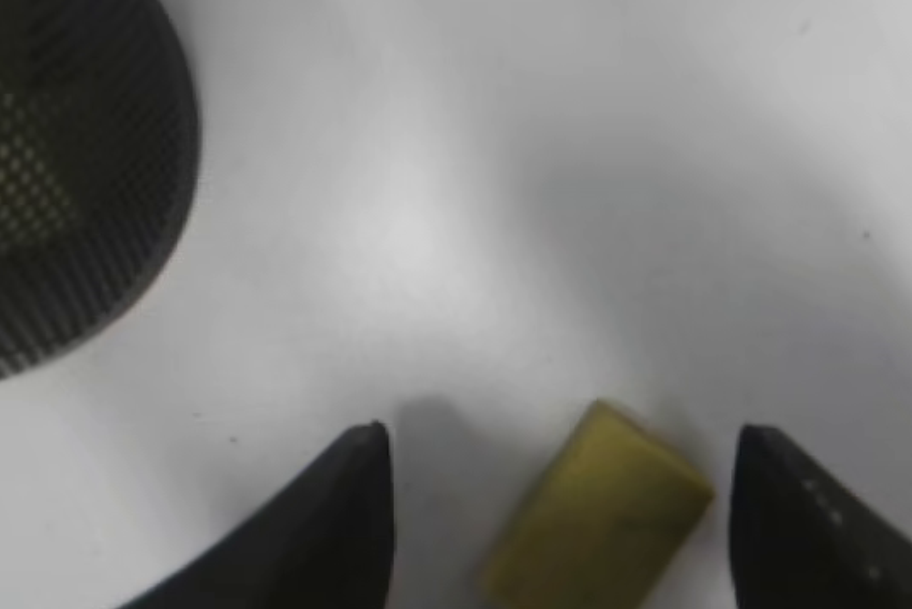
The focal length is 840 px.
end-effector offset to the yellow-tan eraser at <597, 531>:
0.6cm right, then 1.0cm down, then 0.7cm forward
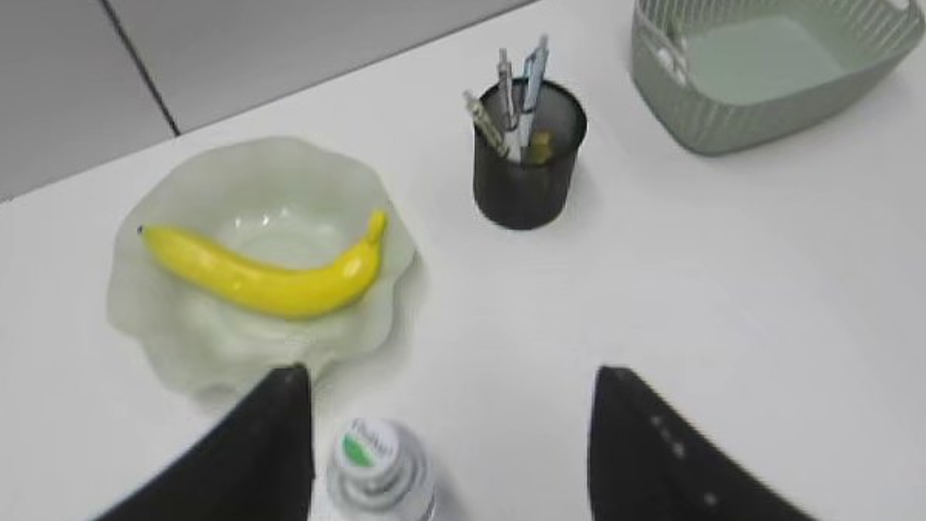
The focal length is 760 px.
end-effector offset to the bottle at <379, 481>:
3.0cm left, then 17.7cm down, then 19.9cm forward
